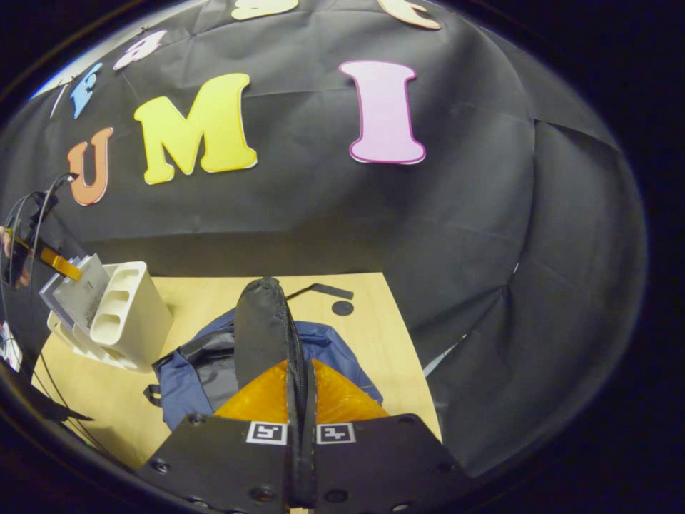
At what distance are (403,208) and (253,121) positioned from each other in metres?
0.435

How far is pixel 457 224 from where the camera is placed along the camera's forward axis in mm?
597

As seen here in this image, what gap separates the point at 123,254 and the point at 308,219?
0.702 m

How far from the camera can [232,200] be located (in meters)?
0.537

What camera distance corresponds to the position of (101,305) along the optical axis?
0.290 metres

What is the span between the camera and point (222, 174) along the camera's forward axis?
49.7cm

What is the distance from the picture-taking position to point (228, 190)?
52.3 centimetres

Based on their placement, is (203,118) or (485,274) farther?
(485,274)

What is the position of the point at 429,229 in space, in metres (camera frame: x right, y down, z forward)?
(0.240, -0.089, 0.614)

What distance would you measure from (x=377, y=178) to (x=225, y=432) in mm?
572

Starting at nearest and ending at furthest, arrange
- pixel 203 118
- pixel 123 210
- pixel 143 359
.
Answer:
pixel 143 359, pixel 203 118, pixel 123 210

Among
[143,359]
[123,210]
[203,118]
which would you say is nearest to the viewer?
[143,359]

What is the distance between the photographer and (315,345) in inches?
17.30

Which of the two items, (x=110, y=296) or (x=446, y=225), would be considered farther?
(x=446, y=225)

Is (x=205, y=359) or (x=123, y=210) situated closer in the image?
(x=205, y=359)

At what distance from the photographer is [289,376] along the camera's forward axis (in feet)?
0.350

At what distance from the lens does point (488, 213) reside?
1.884ft

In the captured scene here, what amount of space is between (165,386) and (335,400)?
445 millimetres

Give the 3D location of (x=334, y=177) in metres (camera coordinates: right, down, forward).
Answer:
(-0.012, -0.213, 0.527)

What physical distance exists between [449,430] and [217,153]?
1.312 m

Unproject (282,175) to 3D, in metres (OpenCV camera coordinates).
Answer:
(-0.132, -0.221, 0.516)

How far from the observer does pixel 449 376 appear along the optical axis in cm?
76.4

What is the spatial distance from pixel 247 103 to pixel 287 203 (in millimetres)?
307
